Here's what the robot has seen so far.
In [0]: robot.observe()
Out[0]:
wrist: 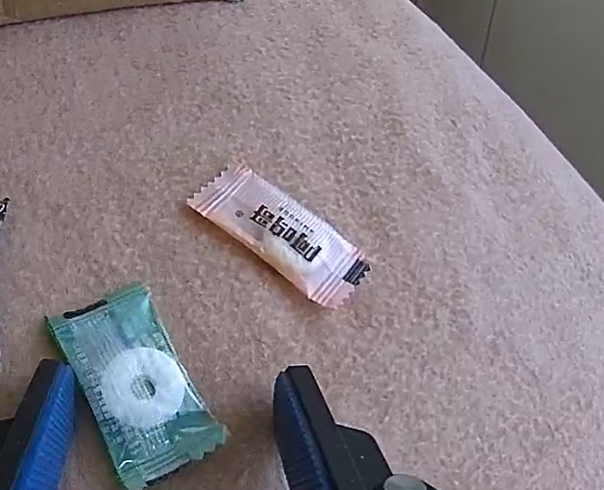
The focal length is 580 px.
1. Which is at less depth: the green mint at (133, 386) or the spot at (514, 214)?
green mint at (133, 386)
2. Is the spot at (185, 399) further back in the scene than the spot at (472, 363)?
No.
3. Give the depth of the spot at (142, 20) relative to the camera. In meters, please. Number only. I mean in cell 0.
0.19
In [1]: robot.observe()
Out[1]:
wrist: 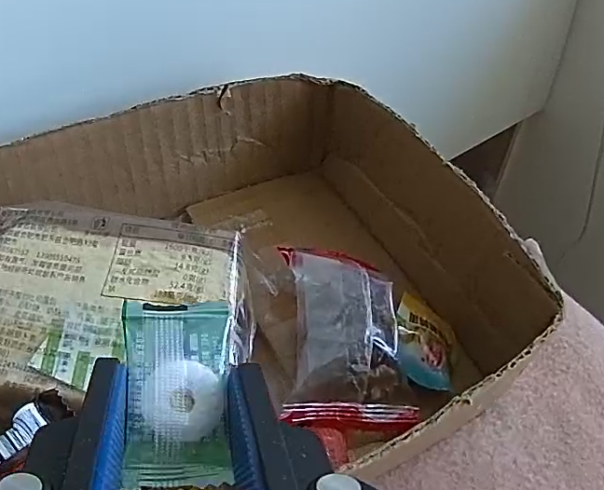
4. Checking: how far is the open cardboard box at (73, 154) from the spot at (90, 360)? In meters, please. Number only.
0.10
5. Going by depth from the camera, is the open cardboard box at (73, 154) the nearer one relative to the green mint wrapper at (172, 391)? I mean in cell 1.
No.
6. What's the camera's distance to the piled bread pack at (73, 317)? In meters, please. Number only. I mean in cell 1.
0.19
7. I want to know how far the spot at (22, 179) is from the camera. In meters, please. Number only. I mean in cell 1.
0.22
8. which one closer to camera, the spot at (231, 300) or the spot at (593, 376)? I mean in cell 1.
spot at (231, 300)
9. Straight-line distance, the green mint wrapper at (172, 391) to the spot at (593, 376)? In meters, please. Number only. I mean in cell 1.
0.21
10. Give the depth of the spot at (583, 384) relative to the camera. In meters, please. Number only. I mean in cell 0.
0.16
